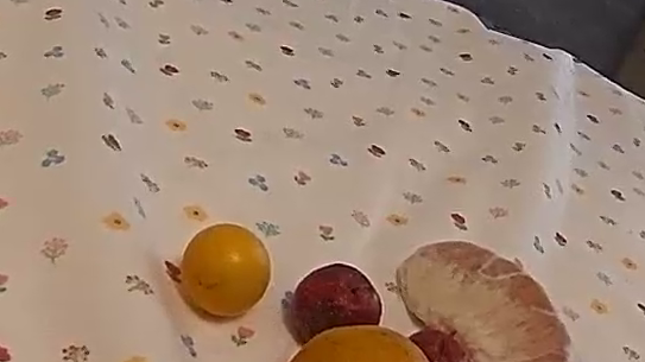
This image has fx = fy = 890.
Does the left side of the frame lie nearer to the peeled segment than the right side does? no
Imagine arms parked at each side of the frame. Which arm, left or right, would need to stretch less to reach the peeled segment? right
